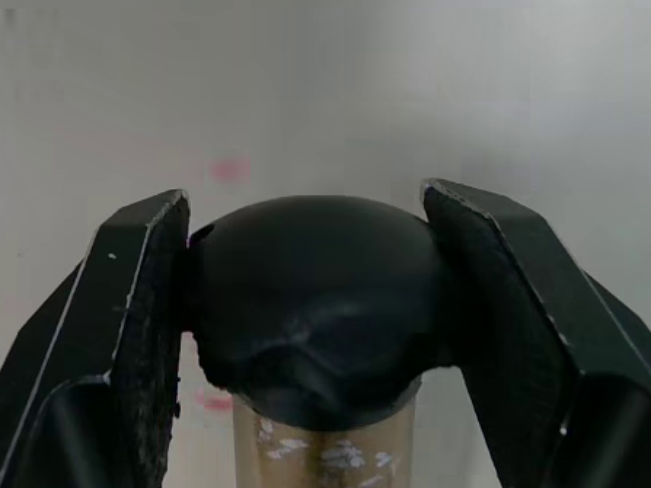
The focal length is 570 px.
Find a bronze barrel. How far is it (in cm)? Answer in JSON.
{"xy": [328, 472], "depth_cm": 7.5}
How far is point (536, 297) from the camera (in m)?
0.063
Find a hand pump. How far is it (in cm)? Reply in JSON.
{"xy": [309, 311], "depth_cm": 6.9}
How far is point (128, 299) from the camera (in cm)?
6.6
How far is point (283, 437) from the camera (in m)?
0.074
